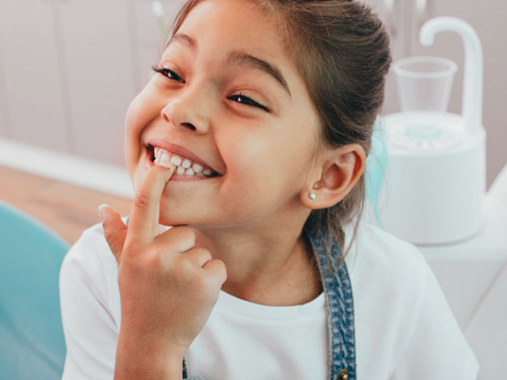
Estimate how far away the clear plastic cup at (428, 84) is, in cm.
152.8
